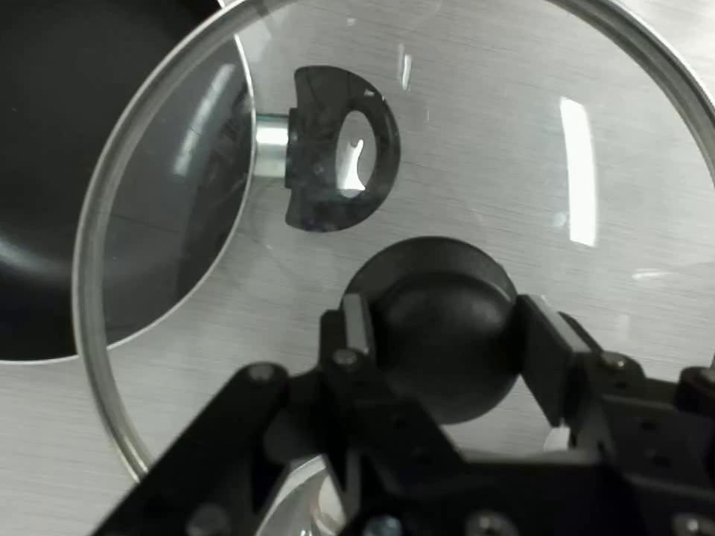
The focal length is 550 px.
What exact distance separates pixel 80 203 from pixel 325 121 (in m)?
0.24

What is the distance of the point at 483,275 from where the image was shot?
160 millimetres

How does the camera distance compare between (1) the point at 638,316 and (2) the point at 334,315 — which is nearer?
(2) the point at 334,315

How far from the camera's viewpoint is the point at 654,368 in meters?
0.44

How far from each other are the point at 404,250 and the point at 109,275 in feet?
0.38

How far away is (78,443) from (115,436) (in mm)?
245

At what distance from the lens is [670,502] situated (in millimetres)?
78

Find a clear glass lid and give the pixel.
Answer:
(503, 193)

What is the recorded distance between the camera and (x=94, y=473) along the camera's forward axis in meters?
0.42

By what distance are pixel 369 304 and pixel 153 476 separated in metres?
0.09

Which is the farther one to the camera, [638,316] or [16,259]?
[638,316]

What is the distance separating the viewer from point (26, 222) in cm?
36.3

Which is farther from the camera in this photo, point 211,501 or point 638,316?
point 638,316

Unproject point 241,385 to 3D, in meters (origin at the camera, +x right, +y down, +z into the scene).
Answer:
(-0.024, 0.025, 0.113)

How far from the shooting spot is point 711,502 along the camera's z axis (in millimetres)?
79

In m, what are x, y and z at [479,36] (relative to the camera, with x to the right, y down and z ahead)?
(0.078, -0.148, 0.353)

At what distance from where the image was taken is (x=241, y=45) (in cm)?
19.4

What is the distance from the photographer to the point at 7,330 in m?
0.32
